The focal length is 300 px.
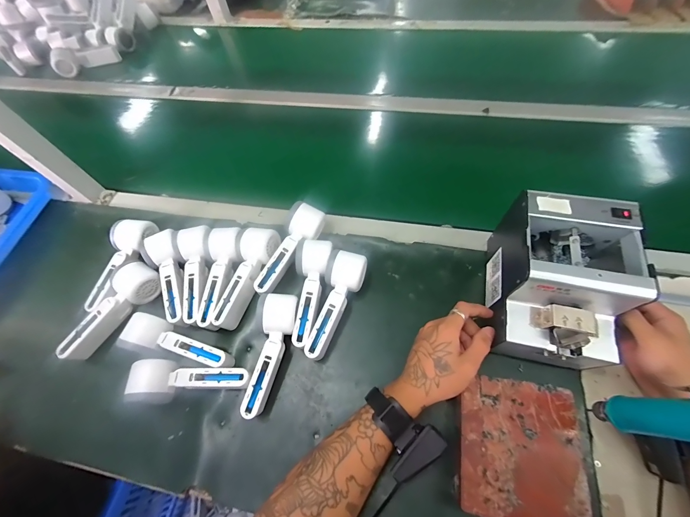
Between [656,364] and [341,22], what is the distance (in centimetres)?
102.7

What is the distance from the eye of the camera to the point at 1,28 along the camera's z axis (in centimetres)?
89.9

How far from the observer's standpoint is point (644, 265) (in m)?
0.321

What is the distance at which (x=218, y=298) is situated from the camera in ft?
1.512

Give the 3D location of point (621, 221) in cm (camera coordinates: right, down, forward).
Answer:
(31.4, -4.2, 34.5)

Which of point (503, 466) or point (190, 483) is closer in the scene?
point (503, 466)

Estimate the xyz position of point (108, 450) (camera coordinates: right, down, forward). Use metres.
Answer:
(-0.316, 0.256, 0.406)

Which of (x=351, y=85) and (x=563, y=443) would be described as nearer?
(x=563, y=443)

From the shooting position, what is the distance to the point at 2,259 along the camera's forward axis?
1.828 ft

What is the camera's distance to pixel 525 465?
33.7 centimetres

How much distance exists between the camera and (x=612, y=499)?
1.141 feet

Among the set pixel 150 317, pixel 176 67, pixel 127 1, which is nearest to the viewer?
pixel 150 317

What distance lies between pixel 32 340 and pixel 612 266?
2.845 ft

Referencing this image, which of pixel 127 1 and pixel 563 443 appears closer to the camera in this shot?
pixel 563 443

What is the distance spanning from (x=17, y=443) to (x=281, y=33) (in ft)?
3.551

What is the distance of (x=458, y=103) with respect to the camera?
0.677m

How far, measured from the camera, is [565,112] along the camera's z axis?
2.112 feet

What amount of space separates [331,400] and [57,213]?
0.661 metres

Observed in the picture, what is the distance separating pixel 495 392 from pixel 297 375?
26.5 cm

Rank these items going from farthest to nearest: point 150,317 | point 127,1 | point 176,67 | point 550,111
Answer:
point 176,67 → point 127,1 → point 550,111 → point 150,317

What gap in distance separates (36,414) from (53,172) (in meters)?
0.400

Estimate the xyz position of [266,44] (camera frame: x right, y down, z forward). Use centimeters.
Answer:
(-24.0, -65.8, 93.2)

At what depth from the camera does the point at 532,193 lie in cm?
36.9
